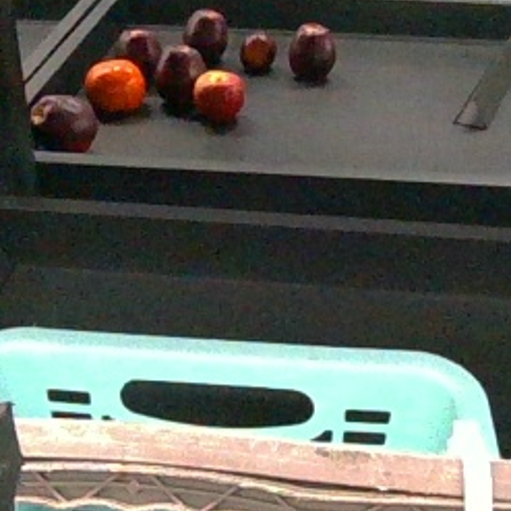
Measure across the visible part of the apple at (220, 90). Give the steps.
True size ≈ 7.8 cm
Edges: (220, 71), (220, 125)
Apparent size = 125 - 71 = 54 px
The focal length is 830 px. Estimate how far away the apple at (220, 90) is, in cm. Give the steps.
Depth = focal length · true size / apparent size = 830 · 7.8 / 54 = 119.9 cm
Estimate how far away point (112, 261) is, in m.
0.858
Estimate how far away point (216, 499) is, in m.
0.247
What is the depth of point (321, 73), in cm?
138.4
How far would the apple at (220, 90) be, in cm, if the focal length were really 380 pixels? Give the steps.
Depth = focal length · true size / apparent size = 380 · 7.8 / 54 = 54.9 cm
